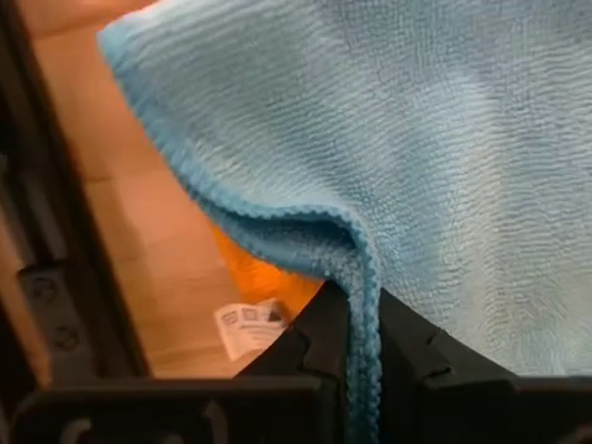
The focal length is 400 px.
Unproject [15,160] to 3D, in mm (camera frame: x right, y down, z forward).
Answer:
(-97, -21, 142)

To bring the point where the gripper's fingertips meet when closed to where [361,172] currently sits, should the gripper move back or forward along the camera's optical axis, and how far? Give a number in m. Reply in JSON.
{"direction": "forward", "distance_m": 0.020}

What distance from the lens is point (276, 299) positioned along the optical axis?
159mm

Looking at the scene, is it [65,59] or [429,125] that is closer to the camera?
[429,125]

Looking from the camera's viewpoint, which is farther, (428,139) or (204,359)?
(204,359)

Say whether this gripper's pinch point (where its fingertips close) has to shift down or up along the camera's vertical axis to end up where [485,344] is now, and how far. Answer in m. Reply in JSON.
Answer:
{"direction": "down", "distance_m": 0.027}

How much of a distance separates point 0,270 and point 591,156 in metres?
0.238

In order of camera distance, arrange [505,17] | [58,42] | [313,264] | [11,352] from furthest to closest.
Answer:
[11,352]
[58,42]
[505,17]
[313,264]

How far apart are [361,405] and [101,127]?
13.7 centimetres

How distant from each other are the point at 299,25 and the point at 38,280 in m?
0.125

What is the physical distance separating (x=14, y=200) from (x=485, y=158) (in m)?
0.166

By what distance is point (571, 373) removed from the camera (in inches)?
6.01

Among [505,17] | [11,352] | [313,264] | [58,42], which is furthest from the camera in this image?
[11,352]

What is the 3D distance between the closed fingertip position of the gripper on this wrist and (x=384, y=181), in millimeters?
42

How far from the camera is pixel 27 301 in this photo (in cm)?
15.0

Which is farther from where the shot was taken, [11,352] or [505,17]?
[11,352]

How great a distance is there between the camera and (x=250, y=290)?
162 mm

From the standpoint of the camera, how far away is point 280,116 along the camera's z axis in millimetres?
121

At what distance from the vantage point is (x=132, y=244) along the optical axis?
168mm

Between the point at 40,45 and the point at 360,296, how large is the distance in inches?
5.86

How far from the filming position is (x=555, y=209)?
139 mm

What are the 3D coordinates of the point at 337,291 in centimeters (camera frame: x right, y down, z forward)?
(1.0, 1.7, 9.6)

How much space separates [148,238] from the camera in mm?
167

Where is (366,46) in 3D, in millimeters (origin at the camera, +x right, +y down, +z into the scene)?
(22, -54, 123)

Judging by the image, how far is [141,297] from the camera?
0.572 feet

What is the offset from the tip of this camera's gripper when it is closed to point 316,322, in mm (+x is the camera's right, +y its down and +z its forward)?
(-11, -1, -31)

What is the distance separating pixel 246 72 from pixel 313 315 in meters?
0.073
